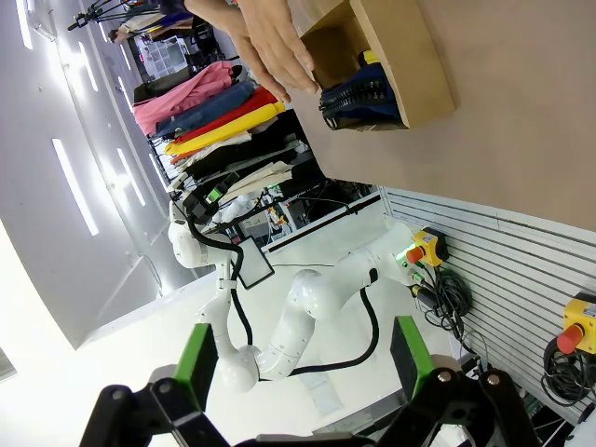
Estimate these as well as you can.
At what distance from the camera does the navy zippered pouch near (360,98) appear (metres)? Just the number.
0.40
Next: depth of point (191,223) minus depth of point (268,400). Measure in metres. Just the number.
-1.29
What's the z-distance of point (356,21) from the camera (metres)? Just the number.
0.49
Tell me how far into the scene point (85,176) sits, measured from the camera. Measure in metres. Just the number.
3.28
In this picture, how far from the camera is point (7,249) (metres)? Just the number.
1.61
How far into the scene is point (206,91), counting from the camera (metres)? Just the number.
1.95
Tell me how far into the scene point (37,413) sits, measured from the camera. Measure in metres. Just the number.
1.77
